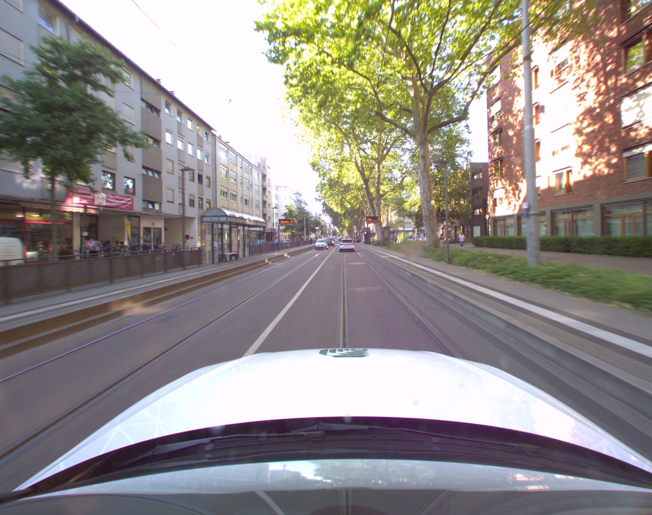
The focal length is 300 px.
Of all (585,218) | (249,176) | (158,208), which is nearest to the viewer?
(585,218)

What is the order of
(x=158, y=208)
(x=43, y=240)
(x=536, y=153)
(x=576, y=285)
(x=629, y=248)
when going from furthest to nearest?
1. (x=158, y=208)
2. (x=43, y=240)
3. (x=629, y=248)
4. (x=536, y=153)
5. (x=576, y=285)

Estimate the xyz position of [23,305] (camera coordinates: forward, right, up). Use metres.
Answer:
(6.45, -6.12, -0.94)

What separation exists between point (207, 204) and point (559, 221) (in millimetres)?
36650

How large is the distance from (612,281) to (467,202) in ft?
154

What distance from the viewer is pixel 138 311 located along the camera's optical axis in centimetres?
683

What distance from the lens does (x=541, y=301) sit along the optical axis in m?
5.21

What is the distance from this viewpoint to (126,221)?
73.9ft

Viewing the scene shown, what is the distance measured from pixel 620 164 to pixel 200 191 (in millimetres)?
36429

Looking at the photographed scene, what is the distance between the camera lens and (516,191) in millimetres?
26773

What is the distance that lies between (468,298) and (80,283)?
9.92 m

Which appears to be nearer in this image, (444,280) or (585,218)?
(444,280)

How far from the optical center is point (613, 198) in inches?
673

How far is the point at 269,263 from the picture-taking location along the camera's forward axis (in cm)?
1872

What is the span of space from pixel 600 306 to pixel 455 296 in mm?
2260

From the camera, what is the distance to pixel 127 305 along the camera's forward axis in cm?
698

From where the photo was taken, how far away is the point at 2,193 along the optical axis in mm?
14974

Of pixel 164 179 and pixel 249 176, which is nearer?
pixel 164 179

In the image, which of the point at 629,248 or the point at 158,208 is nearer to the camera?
the point at 629,248

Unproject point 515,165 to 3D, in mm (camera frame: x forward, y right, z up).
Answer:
(26639, 17816, 8477)

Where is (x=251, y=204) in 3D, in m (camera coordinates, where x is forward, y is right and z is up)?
(53.58, -13.19, 9.55)

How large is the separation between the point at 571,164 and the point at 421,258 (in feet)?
46.9

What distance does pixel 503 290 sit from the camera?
20.5 feet
